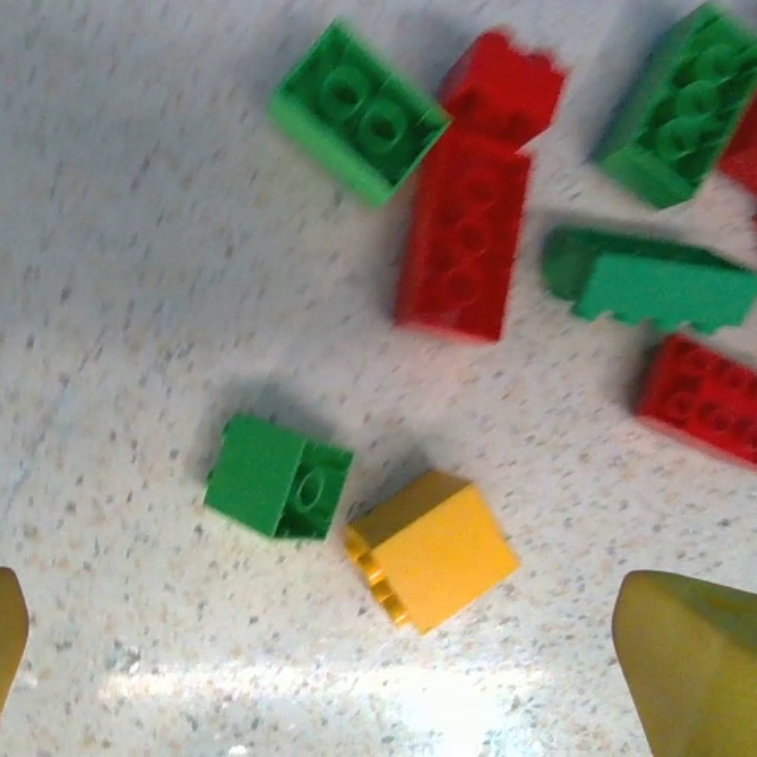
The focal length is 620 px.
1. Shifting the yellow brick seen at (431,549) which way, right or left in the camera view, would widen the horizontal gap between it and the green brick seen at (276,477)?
right
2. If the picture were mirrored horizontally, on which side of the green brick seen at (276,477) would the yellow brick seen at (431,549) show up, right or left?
left
